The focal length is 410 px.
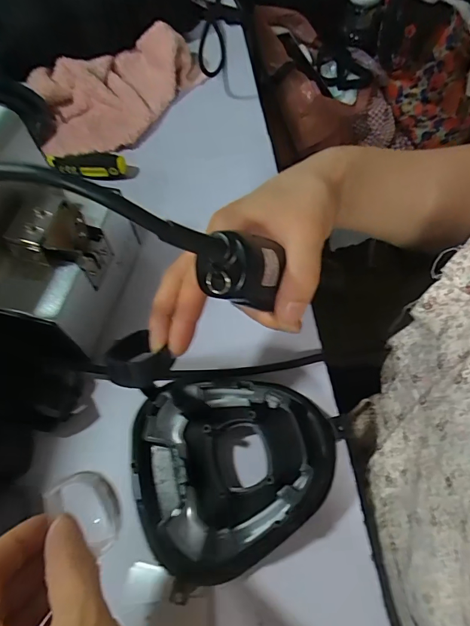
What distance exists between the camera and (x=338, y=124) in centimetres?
79.6

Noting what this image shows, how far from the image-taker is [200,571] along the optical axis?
26.9 cm

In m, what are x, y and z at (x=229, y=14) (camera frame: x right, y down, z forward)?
(-0.007, -0.422, 0.582)

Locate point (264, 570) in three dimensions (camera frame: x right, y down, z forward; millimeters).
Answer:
(20, 174, 279)

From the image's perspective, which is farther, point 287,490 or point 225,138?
point 225,138

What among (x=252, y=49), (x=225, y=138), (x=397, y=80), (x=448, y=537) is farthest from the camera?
(x=397, y=80)

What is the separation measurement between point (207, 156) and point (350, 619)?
1.521ft

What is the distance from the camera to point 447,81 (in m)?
0.79

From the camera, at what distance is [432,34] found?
2.414 ft

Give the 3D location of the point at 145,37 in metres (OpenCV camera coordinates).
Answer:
(-0.107, -0.330, 0.492)

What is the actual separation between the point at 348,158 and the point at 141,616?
1.091 ft

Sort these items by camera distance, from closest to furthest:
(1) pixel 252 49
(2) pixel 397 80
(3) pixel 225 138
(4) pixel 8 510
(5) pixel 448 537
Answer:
(5) pixel 448 537
(4) pixel 8 510
(3) pixel 225 138
(1) pixel 252 49
(2) pixel 397 80

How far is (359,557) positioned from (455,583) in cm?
7.1

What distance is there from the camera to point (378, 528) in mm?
304

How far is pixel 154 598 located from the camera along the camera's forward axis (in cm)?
26.8

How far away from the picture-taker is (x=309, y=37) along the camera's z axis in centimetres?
92.9

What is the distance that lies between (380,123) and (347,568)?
2.624 feet

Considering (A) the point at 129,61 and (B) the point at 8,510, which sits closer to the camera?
(B) the point at 8,510

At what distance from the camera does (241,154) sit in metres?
0.50

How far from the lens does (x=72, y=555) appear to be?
7.62 inches

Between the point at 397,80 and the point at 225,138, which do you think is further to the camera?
the point at 397,80

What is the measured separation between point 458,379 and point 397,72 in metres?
0.81

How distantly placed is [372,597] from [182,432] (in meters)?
0.17
